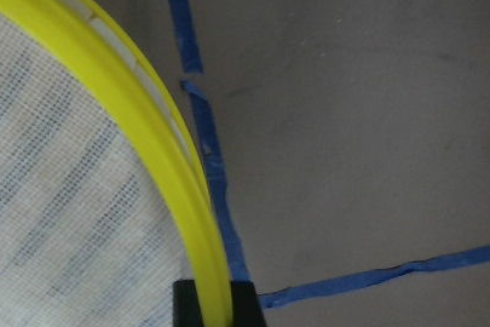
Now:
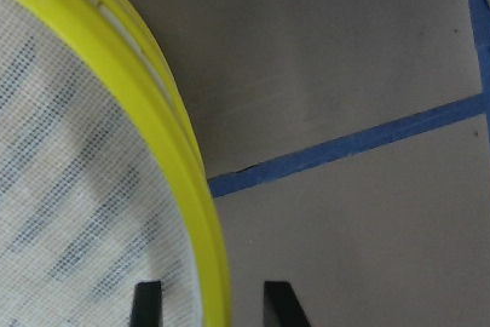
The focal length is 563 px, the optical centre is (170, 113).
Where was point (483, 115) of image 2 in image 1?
hidden
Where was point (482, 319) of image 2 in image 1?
out of view
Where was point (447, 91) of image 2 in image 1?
hidden
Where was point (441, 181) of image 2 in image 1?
out of view
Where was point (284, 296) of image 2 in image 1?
on the gripper
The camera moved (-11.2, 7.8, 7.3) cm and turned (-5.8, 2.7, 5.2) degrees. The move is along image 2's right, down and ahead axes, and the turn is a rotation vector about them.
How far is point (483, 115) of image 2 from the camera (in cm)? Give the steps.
Match in image 1: hidden, so can't triangulate
Estimated depth ≈ 25.6 cm
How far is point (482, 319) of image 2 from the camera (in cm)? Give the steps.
Match in image 1: out of view, so can't triangulate
Estimated depth ≈ 28.8 cm
